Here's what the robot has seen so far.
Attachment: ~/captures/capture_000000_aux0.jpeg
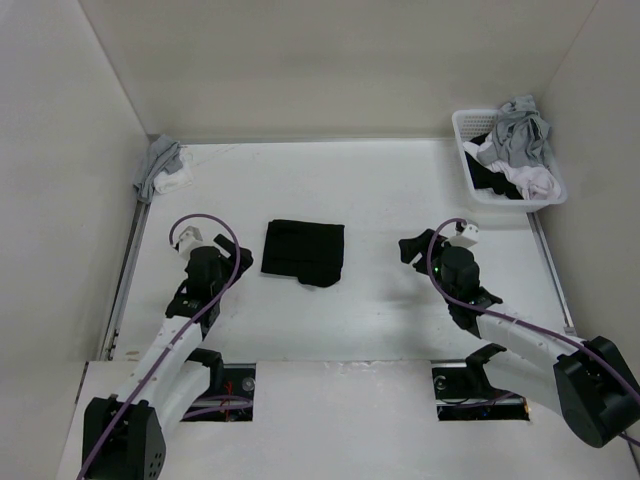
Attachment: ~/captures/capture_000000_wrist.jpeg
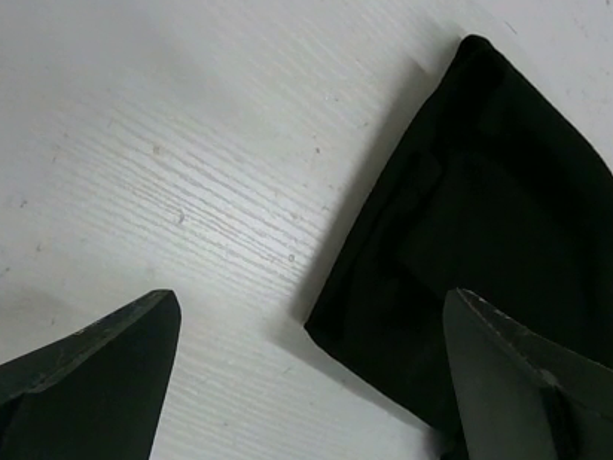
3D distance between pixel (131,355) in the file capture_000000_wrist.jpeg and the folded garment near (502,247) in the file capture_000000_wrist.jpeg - 20 cm
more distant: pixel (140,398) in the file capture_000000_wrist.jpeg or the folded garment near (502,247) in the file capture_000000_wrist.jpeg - The folded garment near (502,247) in the file capture_000000_wrist.jpeg
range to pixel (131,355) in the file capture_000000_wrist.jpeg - 12 cm
